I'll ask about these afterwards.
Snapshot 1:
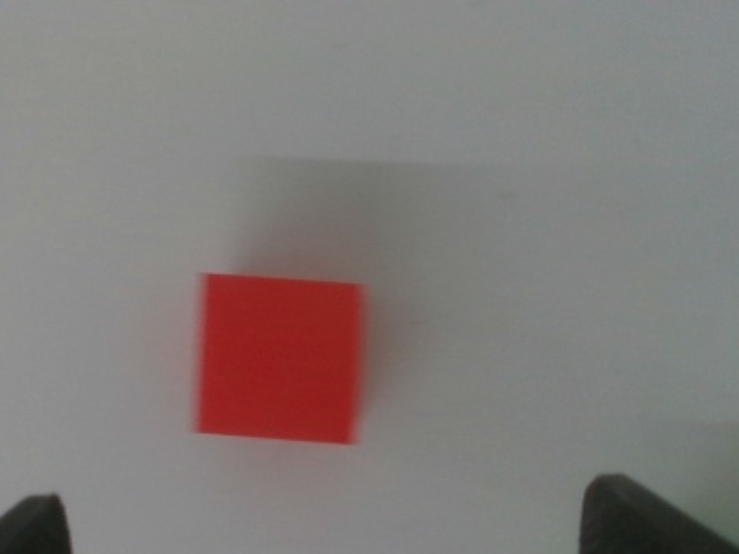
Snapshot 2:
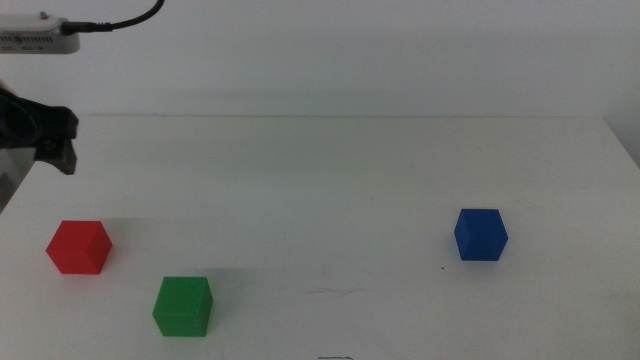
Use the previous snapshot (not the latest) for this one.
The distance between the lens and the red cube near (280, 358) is 10.0 inches.
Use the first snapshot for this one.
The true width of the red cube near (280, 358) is 2.0 inches.
